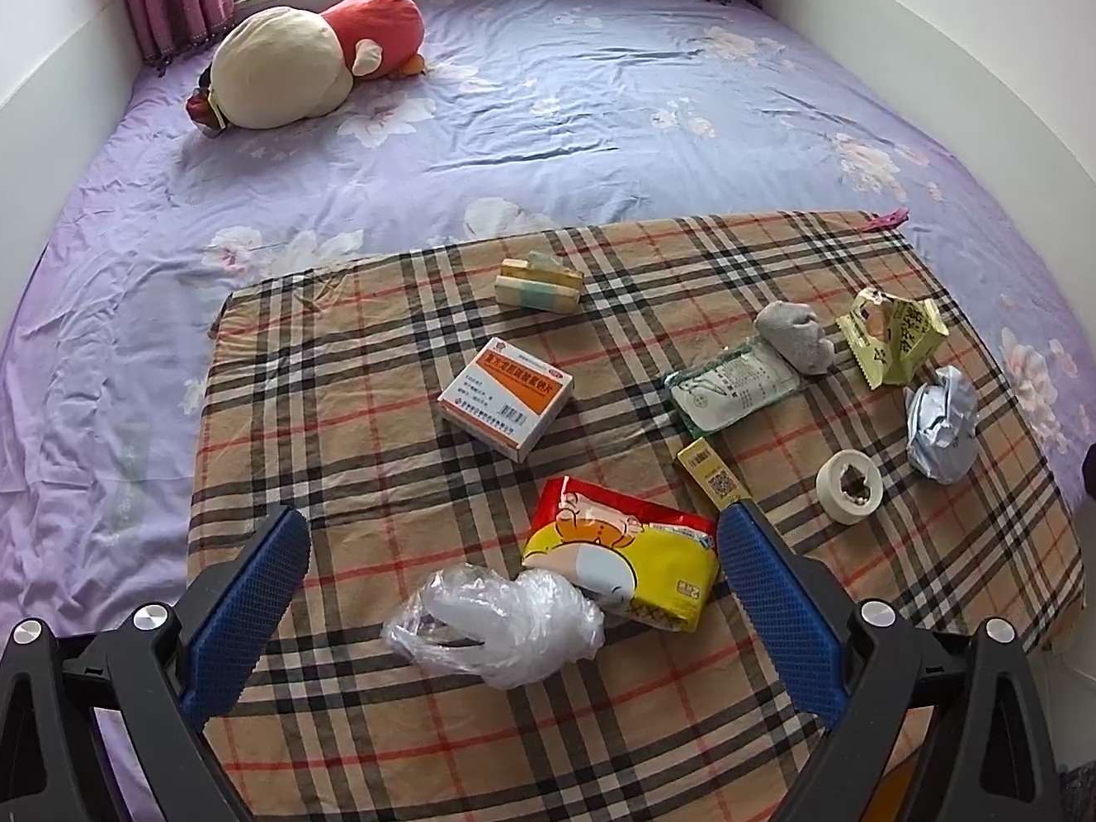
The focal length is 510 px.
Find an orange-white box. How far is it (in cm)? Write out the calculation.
Position in the image: (509, 396)
Edge pixels: (463, 367), (549, 425)
Span in the image = √((549 - 463)² + (425 - 367)²) = 104 px
True span ≈ 5.3 cm
Depth = focal length × true span / span in the image = 510 × 5.3 / 104 = 26.0 cm
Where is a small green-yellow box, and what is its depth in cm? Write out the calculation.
Position in the image: (538, 286)
Edge pixels: (496, 275), (583, 289)
Span in the image = √((583 - 496)² + (289 - 275)²) = 88 px
True span ≈ 5.1 cm
Depth = focal length × true span / span in the image = 510 × 5.1 / 88 = 29.6 cm
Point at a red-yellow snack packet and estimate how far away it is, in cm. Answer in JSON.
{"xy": [625, 561], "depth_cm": 19.7}
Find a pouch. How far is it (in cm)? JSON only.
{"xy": [732, 388], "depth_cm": 25.1}
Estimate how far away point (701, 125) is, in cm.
89.9
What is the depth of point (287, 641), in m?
0.190
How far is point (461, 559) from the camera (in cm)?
21.8
